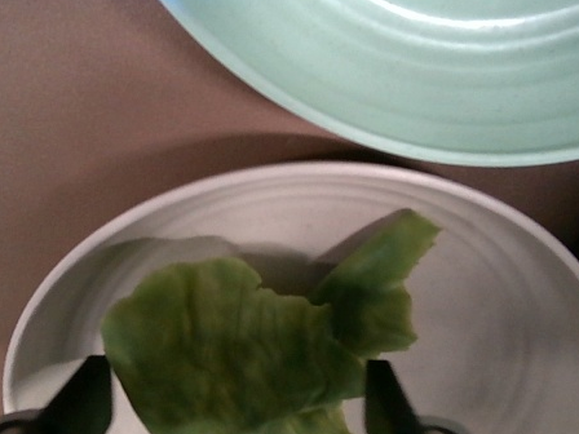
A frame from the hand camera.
### Starting at the middle of the photo, does the path to the beige plate @ (499, 273) head away from or towards the right border?
towards

### Suppose a toy car drives from the beige plate @ (499, 273) straight to the photo's left side. Does it have to cross the middle of the photo?
yes

